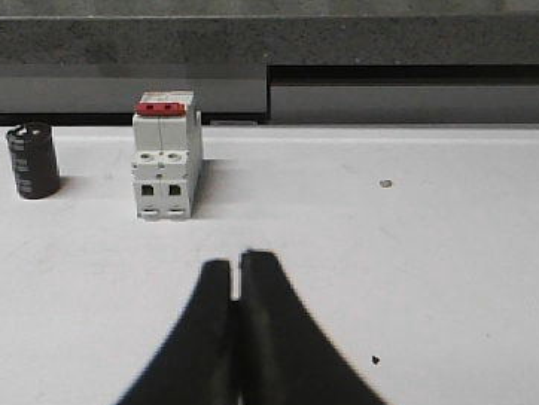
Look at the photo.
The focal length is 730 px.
Compute the depth of the switch block in camera coordinates. [cm] Round it. Answer: 47 cm
Edge to edge, how wide is the black cylinder, in cm? Round it. Answer: 3 cm
real length of the switch block, in cm? Round it. Answer: 8 cm
Quick question, how long is the black cylinder, in cm? Round it. Answer: 5 cm
From where this photo was taken, how far away is the black cylinder, in cm? Round it. Answer: 50 cm
